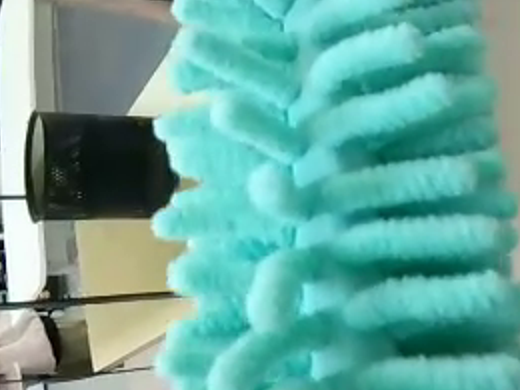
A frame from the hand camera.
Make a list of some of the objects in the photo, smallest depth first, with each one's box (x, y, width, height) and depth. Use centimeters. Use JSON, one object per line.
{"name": "black mesh trash bin", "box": [24, 112, 154, 110], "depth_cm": 45.5}
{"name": "wooden desk", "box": [76, 66, 114, 304], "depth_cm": 63.1}

